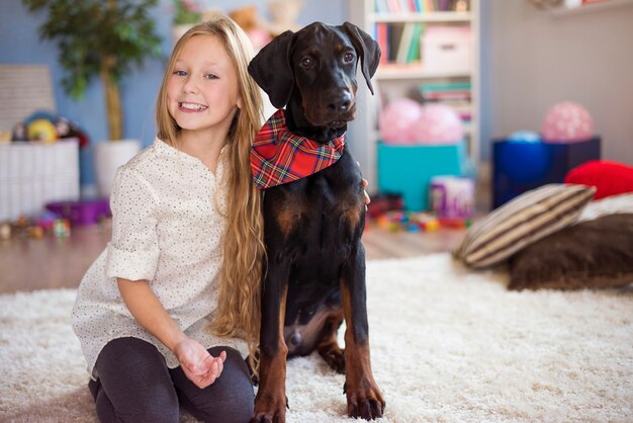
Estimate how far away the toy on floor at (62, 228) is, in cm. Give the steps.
Edges: (61, 218), (61, 237)
Real span ≈ 11.1 cm
Span in pixels = 237 − 218 = 19 px
Focal length ≈ 700 px
Depth = focal length × real span ÷ span in pixels = 700 × 11.1 ÷ 19 = 408.9 cm
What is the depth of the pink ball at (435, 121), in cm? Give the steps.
Edges: (414, 128), (463, 128)
Real span ≈ 31.4 cm
Span in pixels = 463 − 414 = 49 px
Depth = focal length × real span ÷ span in pixels = 700 × 31.4 ÷ 49 = 448.6 cm
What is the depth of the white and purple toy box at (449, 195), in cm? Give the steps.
Edges: (429, 198), (474, 198)
Real span ≈ 27.8 cm
Span in pixels = 474 − 429 = 45 px
Depth = focal length × real span ÷ span in pixels = 700 × 27.8 ÷ 45 = 432.4 cm
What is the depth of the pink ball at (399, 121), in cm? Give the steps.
Edges: (400, 98), (400, 144)
Real span ≈ 30.1 cm
Span in pixels = 144 − 98 = 46 px
Depth = focal length × real span ÷ span in pixels = 700 × 30.1 ÷ 46 = 458.0 cm
